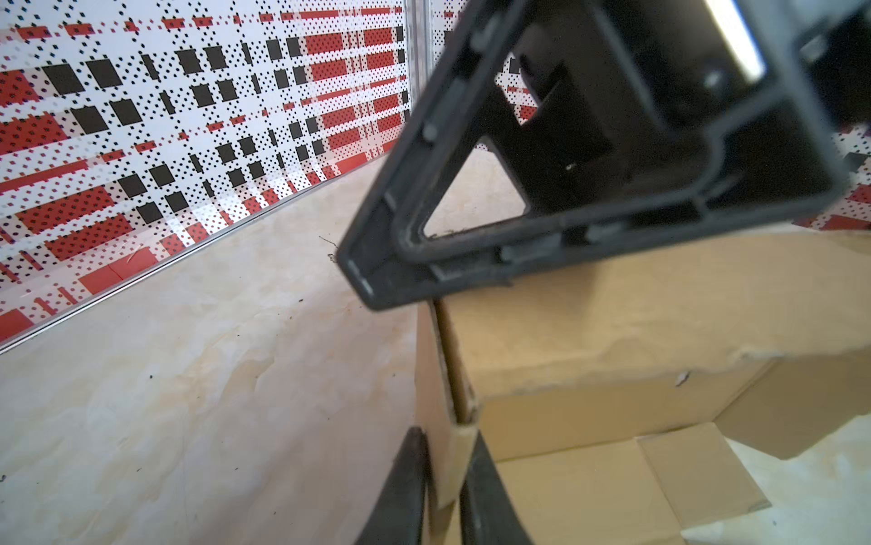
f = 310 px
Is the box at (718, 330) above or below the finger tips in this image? above
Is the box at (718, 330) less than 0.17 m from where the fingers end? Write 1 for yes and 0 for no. 1
